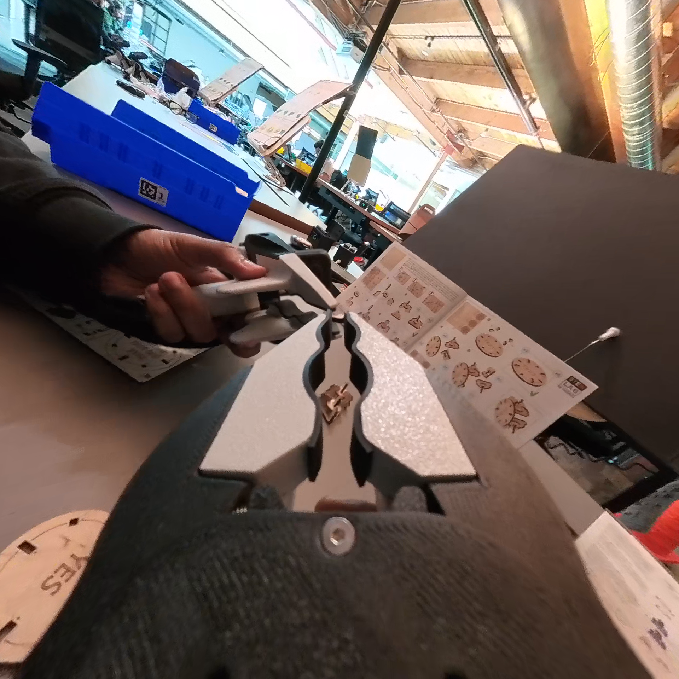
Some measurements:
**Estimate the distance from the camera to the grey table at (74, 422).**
17.7 cm

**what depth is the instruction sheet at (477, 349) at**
37.1 cm

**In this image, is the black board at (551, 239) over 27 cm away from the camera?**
Yes

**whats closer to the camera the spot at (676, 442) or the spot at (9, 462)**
The spot at (9, 462)

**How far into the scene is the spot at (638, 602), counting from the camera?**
31.7 cm

